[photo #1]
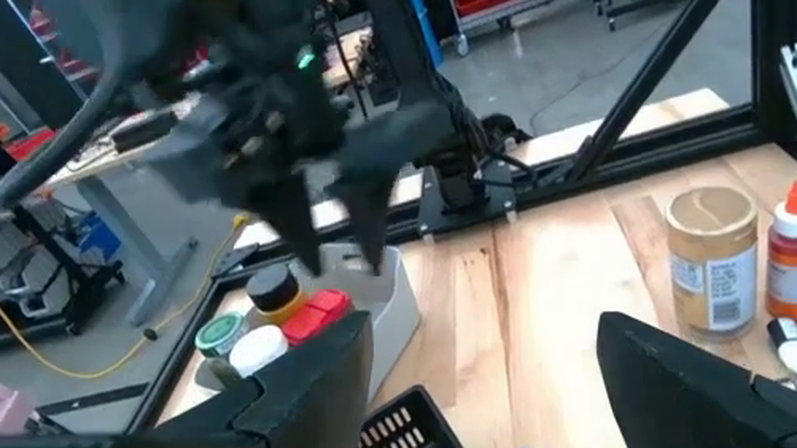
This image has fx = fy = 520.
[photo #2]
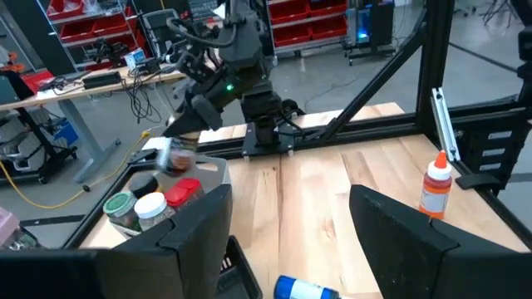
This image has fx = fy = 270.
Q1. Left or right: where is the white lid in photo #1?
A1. Left.

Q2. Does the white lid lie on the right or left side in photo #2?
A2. Left.

